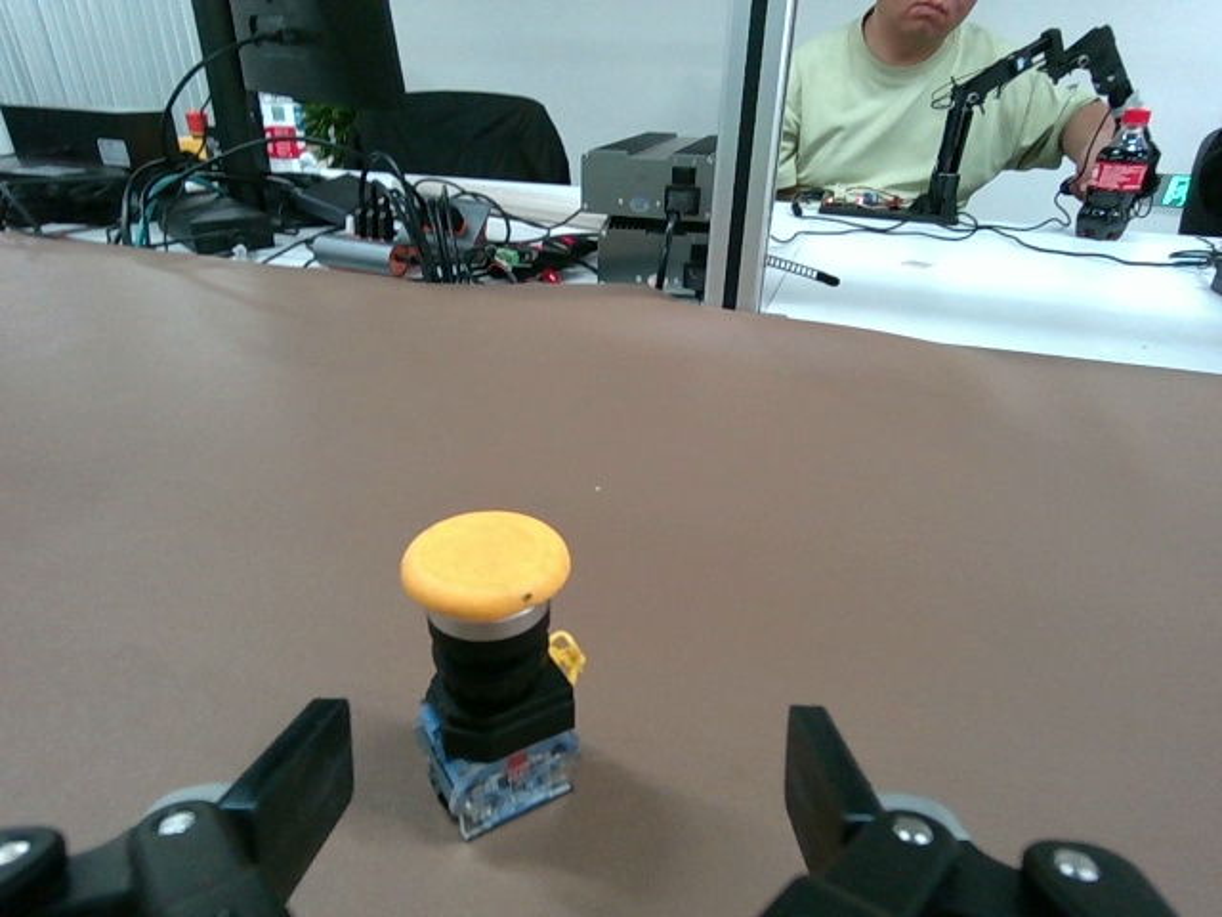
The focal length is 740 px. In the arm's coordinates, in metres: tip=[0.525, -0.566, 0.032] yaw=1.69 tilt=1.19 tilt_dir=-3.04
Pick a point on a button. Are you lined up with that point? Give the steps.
Button: at (491, 660)
Where the gripper would land if lowered straight down: (570, 855)
Error right in the picture ~ -0.018 m
Error up in the picture ~ 0.012 m
Picture right, in the arm's axes = (cos(yaw), sin(yaw)) = (cos(1.69), sin(1.69)) = (-0.119, 0.993)
Picture up, in the arm's axes = (-sin(yaw), cos(yaw)) = (-0.993, -0.119)
Move = error right * picture right + error up * picture up = -0.018 * (-0.119, 0.993) + 0.012 * (-0.993, -0.119) = (-0.010, -0.019) m
New position = tip + move = (0.525, -0.566) + (-0.010, -0.019) = (0.515, -0.585) m
Distance to move = sqrt((-0.010)**2 + (-0.019)**2) = 0.021 m
Lined up (within 0.02 m)? 0.021 >= 0.02, so no
